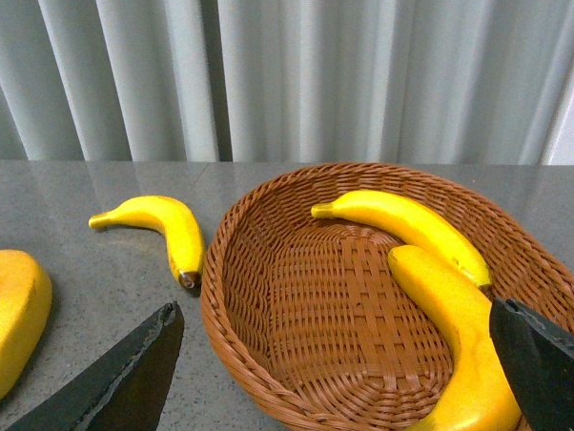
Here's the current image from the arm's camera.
Operator: Tell me which of the spot at (265, 103) and the spot at (466, 415) sits nearer to the lens.
Robot: spot at (466, 415)
Operator: what is distance of the spot at (350, 282) to the camera
(in centimetres) Digits only.
Robot: 33.8
Operator: The spot at (63, 228) nearer to the lens than the spot at (332, 324)? True or false?
Robot: false
Operator: How far does the spot at (411, 311) lie from the point of view of this shot? (in centimetres) Digits only.
Robot: 30.3
Operator: For this image, determine the depth of the spot at (238, 361). (in centimetres) Digits only.
Robot: 19.2
Operator: Measure the straight-line distance from the spot at (265, 103) to the spot at (350, 282). (in centimetres) Digits only.
Robot: 40.0
